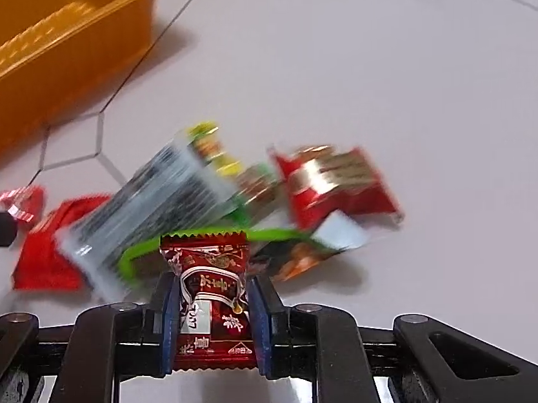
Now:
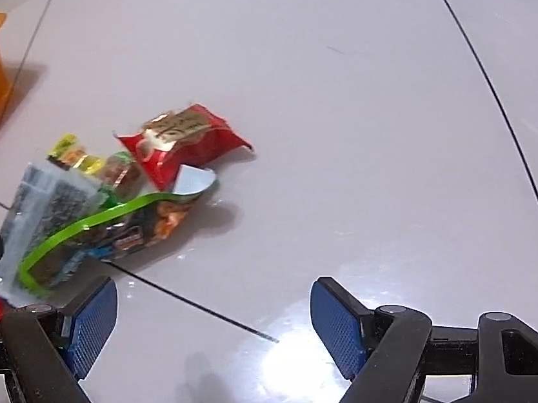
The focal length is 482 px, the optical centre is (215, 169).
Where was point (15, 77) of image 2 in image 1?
[159, 35]
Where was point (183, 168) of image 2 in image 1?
[332, 215]
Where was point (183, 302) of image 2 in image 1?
hidden
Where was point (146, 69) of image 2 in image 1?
[307, 86]
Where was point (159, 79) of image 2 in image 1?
[318, 102]
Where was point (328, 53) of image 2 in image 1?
[495, 146]
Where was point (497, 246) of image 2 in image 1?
out of view
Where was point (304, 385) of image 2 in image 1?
out of view
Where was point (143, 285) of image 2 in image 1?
hidden
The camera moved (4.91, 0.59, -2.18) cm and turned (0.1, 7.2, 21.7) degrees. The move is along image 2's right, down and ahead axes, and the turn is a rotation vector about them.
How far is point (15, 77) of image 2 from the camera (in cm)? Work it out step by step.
Match in image 1: (159, 35)
Lens distortion: too large to triangulate
Depth by eye ≈ 42.5 cm
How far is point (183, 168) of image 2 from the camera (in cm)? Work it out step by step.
Match in image 1: (332, 215)
Lens distortion: small
Without the rotation = (332, 215) rotated by (-0.1, -7.2, -21.7) degrees = (279, 180)
Shift in x = 279 − 183 = 96 px
Pixels from centre = 279 − 215 = 64 px
Depth = (focal length × move right − pixels from centre × move ahead) / shift = (482 × 4.91 − 64 × (-2.18)) / 96 = (2366.62 − (-139.52)) / 96 = 2506.14 / 96 = 26.1 cm
